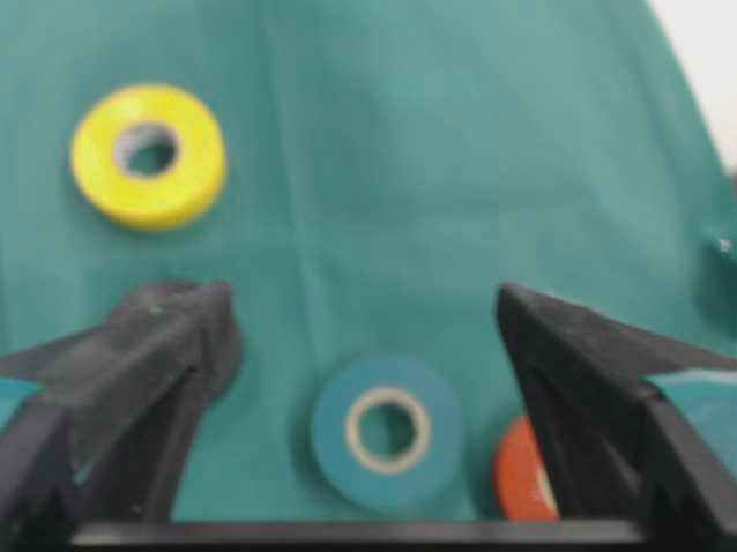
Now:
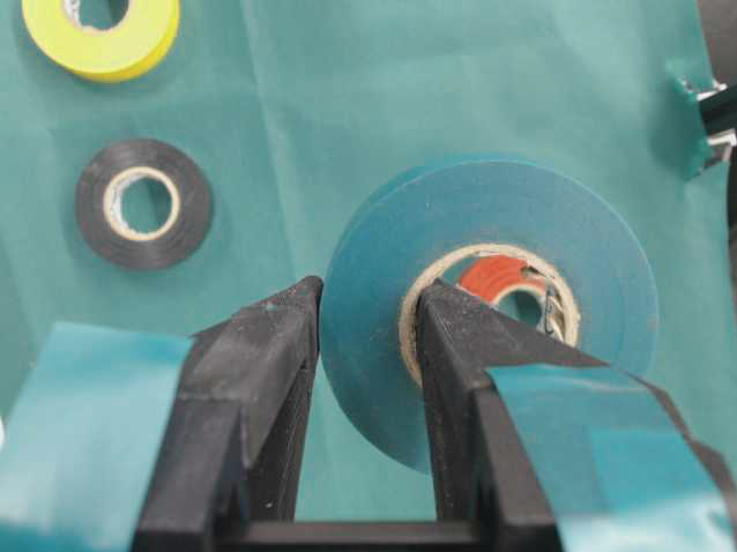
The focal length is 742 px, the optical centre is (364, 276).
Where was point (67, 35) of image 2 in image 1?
[114, 180]
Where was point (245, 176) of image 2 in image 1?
[279, 323]
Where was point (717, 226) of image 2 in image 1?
out of view
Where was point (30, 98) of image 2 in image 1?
[68, 241]
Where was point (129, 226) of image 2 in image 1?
hidden
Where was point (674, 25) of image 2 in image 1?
[707, 192]
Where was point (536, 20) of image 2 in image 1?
[571, 183]
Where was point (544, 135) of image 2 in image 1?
[586, 292]
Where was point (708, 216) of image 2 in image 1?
out of view
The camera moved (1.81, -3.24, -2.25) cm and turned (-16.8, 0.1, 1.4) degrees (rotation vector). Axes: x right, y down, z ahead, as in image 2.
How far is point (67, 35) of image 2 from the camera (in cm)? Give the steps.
In image 1: (114, 180)
Lens distortion: small
With the camera's turn undone = (114, 180) rotated by (16.8, -0.1, -1.4) degrees = (86, -50)
Shift in y = -50 - 35 = -85 px
Pixels from centre = -50 - 276 = -326 px
Depth = (focal length * move down - pixels from centre * move ahead) / shift = (742 * (-3.24) - (-326) * (-2.25)) / (-85) = (-2404.08 - 733.5) / (-85) = -3137.58 / (-85) = 36.9 cm
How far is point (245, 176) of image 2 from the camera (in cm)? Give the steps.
In image 1: (279, 323)
Lens distortion: small
With the camera's turn undone = (279, 323) rotated by (16.8, -0.1, -1.4) degrees = (274, 104)
Shift in y = 104 - 176 = -72 px
Pixels from centre = 104 - 276 = -172 px
Depth = (focal length * move down - pixels from centre * move ahead) / shift = (742 * (-3.24) - (-172) * (-2.25)) / (-72) = (-2404.08 - 387) / (-72) = -2791.08 / (-72) = 38.8 cm
